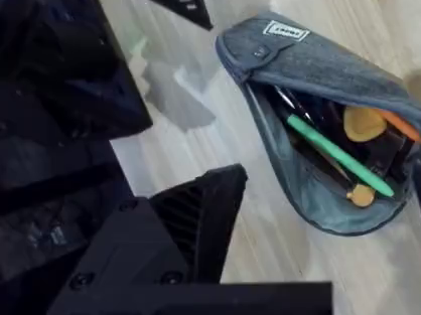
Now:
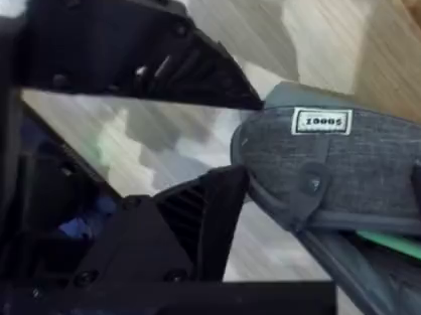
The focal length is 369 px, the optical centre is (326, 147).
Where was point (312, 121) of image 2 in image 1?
[279, 29]
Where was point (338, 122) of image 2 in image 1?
[297, 34]
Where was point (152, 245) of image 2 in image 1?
on the gripper
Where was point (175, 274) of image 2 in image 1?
on the gripper
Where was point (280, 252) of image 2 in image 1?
[233, 152]
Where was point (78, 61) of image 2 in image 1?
out of view
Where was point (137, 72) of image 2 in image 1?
out of view
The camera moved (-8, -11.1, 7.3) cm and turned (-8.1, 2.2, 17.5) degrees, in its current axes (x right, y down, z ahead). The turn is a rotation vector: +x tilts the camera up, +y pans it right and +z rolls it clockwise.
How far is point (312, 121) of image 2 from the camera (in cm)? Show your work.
Same point in image 1: (279, 29)
Lens distortion: small
Corrected for the turn = (279, 29) rotated by (8.1, -2.2, -17.5) degrees = (218, -8)
Parallax in y = -8 - 121 = -129 px
Pixels from centre = -8 - 147 = -155 px
Depth = (focal length * move down - pixels from centre * move ahead) / parallax = (369 * (-11.1) - (-155) * 7.3) / (-129) = (-4095.9 - (-1131.5)) / (-129) = -2964.4 / (-129) = 23.0 cm
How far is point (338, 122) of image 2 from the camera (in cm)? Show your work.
Same point in image 1: (297, 34)
Lens distortion: small
Corrected for the turn = (297, 34) rotated by (8.1, -2.2, -17.5) degrees = (238, -9)
Parallax in y = -9 - 122 = -131 px
Pixels from centre = -9 - 147 = -156 px
Depth = (focal length * move down - pixels from centre * move ahead) / parallax = (369 * (-11.1) - (-156) * 7.3) / (-131) = (-4095.9 - (-1138.8)) / (-131) = -2957.1 / (-131) = 22.6 cm
